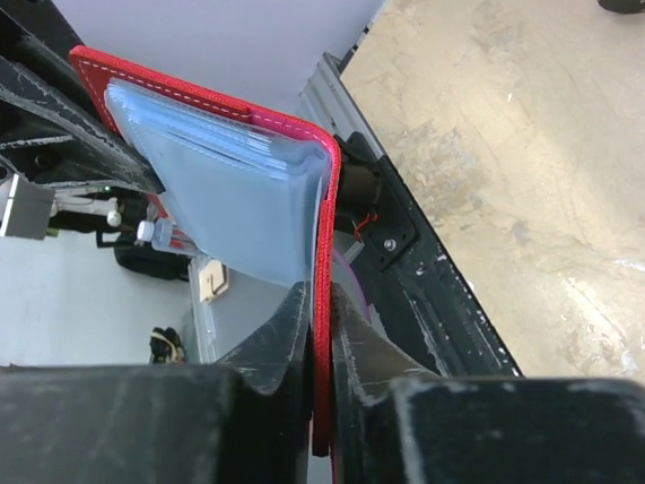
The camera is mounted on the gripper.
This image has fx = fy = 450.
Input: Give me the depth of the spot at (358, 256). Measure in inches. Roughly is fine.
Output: 22in
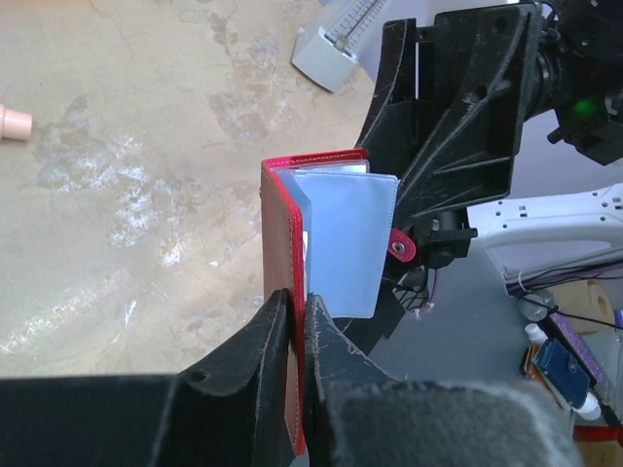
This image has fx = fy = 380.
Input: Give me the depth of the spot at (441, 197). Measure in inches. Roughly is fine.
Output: 9in
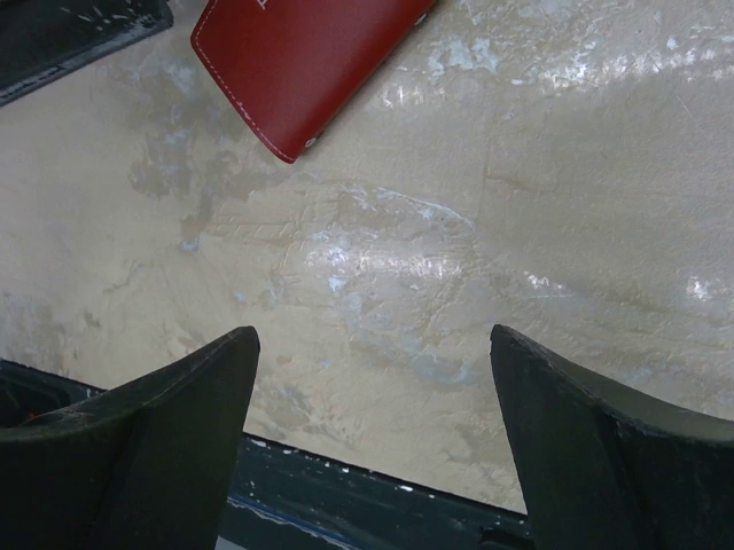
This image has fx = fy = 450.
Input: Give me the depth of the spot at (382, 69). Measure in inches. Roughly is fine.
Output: 8in
